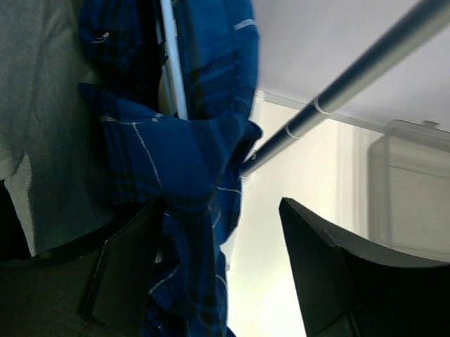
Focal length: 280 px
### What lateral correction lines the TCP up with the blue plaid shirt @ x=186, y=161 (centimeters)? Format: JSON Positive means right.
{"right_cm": -1.4}

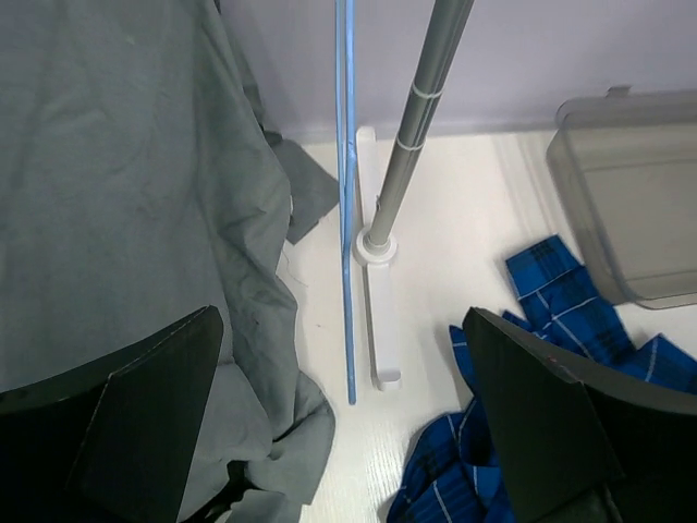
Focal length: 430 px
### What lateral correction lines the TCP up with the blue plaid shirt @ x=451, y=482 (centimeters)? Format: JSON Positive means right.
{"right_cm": 11.5}

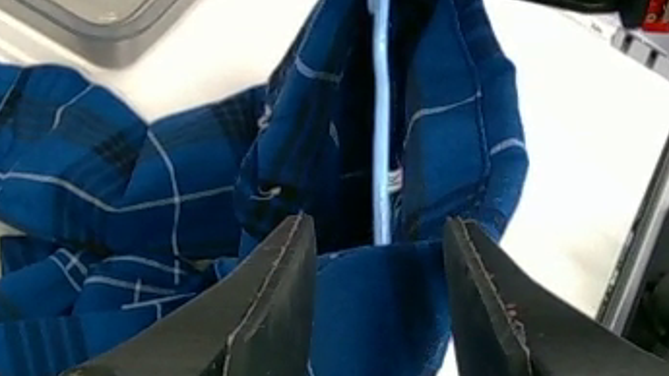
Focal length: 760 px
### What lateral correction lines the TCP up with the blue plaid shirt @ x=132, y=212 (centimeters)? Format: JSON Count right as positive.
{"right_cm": -16.5}

